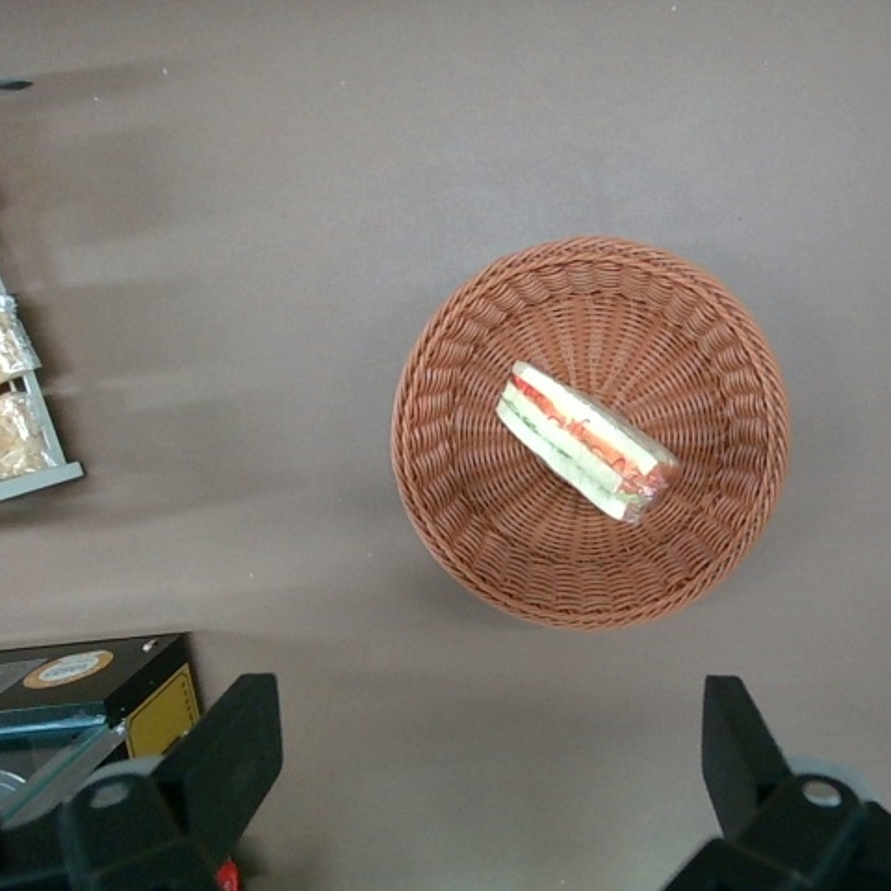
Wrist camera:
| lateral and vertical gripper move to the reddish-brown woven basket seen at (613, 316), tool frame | right 6.3 cm and up 9.2 cm |
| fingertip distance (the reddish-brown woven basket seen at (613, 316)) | 42.5 cm |
